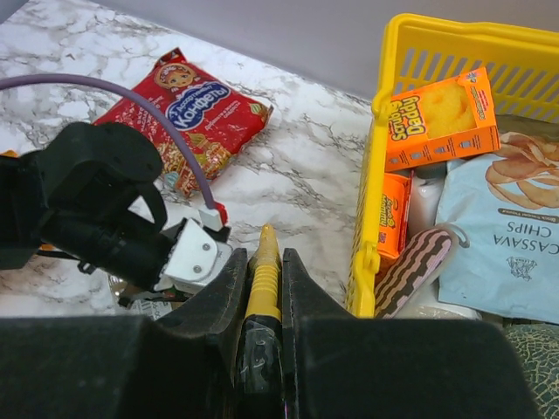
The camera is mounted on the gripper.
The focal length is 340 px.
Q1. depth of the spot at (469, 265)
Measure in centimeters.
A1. 36.9

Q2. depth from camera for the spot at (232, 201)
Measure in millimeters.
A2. 549

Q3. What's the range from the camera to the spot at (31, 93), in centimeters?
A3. 62.0

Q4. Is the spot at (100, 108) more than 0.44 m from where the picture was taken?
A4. yep

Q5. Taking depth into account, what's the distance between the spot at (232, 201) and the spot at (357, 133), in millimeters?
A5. 254

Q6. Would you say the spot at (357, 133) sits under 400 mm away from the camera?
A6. nope

